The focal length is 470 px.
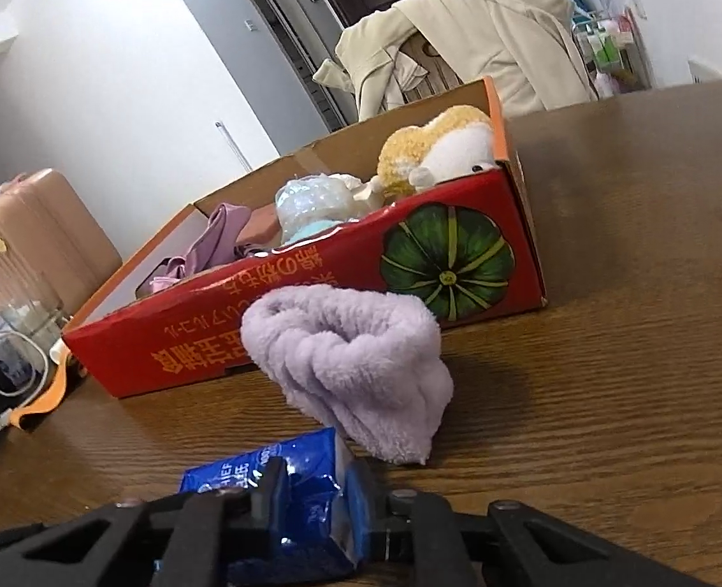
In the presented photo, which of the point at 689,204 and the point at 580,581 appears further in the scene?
the point at 689,204

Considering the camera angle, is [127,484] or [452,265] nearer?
[452,265]

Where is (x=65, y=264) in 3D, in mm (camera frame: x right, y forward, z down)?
(-422, 589, -56)

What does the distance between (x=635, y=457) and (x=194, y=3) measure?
3.067 meters

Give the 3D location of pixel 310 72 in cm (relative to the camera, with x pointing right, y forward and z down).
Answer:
(-36.8, 354.6, -180.7)

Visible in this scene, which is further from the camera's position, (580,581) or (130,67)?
(130,67)

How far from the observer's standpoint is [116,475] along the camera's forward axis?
250 millimetres

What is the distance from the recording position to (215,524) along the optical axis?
0.078 meters

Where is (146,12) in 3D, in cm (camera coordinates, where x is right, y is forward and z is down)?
(-123.4, 230.7, -177.8)

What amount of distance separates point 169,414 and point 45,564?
0.243 meters

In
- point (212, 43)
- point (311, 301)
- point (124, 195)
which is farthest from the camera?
point (124, 195)

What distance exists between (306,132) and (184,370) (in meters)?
3.122

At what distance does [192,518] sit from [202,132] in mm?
3064

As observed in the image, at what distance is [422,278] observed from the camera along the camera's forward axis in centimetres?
20.9

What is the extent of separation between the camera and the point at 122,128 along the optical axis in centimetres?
286.4

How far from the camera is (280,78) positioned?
3015 mm

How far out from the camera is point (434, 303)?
0.215 metres

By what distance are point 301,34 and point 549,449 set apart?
4247 mm

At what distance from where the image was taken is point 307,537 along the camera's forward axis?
11.4cm

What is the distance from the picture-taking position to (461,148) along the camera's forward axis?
294 millimetres

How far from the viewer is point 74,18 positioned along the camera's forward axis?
2.366 meters

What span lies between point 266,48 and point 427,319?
3.371 m

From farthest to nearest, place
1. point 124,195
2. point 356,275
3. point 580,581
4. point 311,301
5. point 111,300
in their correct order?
1. point 124,195
2. point 111,300
3. point 356,275
4. point 311,301
5. point 580,581
